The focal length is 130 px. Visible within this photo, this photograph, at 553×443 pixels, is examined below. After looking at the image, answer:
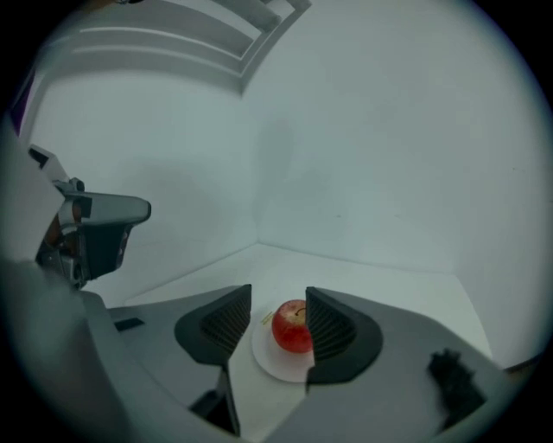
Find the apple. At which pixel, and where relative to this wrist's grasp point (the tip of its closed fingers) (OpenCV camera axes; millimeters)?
(292, 327), offset (28, 94, 43)

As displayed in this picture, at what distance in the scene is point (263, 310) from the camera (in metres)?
0.25

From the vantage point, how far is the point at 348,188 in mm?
352

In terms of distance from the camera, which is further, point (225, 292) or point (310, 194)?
point (310, 194)

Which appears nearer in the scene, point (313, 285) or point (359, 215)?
point (313, 285)

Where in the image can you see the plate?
[279,364]

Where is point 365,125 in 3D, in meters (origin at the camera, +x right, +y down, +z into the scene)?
(0.249, -0.269, 0.277)

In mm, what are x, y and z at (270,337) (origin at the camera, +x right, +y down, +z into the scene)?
(-13, 206, 186)

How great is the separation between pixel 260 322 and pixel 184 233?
1.328ft

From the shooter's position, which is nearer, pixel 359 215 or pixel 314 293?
pixel 314 293

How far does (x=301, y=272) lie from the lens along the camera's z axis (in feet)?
1.22

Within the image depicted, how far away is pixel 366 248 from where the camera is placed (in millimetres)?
347

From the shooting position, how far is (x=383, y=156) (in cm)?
27.3

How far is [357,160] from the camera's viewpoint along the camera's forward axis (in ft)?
1.05

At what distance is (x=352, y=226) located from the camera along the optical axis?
0.37m

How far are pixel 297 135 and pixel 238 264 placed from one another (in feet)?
1.70

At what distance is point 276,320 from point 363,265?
1.058 ft

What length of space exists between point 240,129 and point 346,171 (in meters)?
0.56

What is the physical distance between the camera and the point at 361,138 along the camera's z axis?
29.6 cm
